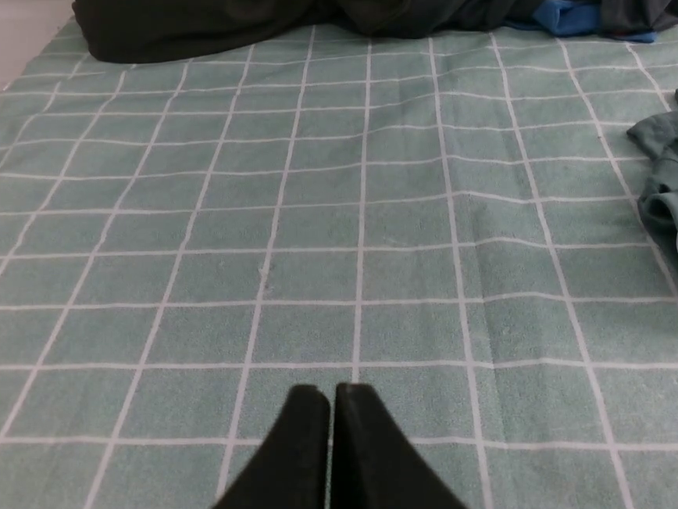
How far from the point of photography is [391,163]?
42.4cm

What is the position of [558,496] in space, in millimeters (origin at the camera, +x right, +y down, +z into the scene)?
(76, 84, 248)

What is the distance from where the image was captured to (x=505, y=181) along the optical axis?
403 millimetres

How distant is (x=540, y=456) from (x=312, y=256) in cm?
15.1

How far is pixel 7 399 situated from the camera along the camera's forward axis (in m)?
0.300

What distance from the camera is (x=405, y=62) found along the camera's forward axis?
0.534m

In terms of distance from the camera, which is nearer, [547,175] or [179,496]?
[179,496]

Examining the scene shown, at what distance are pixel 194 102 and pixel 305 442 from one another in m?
0.448

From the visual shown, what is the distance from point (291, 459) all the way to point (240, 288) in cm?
26.1

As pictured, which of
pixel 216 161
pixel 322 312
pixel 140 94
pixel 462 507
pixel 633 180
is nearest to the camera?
pixel 462 507

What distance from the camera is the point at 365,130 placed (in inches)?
18.13

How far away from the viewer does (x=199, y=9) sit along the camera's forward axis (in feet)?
1.803

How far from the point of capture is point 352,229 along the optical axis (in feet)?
1.236

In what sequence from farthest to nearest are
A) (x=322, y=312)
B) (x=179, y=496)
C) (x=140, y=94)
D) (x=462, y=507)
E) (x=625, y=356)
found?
(x=140, y=94) > (x=322, y=312) > (x=625, y=356) > (x=179, y=496) > (x=462, y=507)

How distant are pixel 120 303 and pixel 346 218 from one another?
127 mm

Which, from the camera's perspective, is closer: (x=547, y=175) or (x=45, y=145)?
(x=547, y=175)

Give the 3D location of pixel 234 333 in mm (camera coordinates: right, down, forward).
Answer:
(-48, 36, 321)

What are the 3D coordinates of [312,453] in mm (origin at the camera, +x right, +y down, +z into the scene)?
(-3, 26, 91)

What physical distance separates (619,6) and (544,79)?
0.091 m

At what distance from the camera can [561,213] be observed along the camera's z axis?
376 mm

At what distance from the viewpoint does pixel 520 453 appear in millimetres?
263

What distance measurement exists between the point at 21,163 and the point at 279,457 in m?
0.425

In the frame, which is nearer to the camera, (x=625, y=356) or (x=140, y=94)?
(x=625, y=356)
